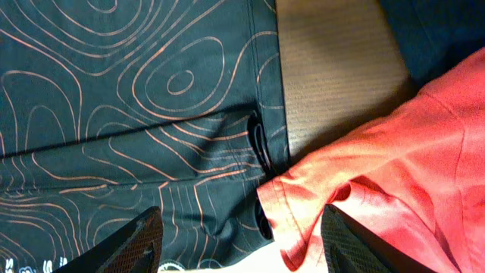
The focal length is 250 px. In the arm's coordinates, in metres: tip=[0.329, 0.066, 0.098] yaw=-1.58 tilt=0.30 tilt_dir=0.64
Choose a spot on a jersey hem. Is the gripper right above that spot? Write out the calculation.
Jersey hem: at (152, 114)
Where the gripper would land: (265, 152)
Gap right in the image ≈ -0.099 m
Gap up in the image ≈ 0.029 m
Image right, in the arm's axes = (cos(yaw), sin(yaw)) = (cos(-1.58), sin(-1.58)) = (-0.009, -1.000)
Image up, in the arm's axes = (-sin(yaw), cos(yaw)) = (1.000, -0.009)
Move = gap right × image right + gap up × image up = -0.099 × (-0.009, -1.000) + 0.029 × (1.000, -0.009) = (0.030, 0.099) m
Target = tip + move = (0.329, 0.066) + (0.030, 0.099) = (0.359, 0.165) m
Distance to move = √(0.030² + 0.099²) = 0.103 m
Lined up (within 0.02 m)? 0.103 ≥ 0.02, so no
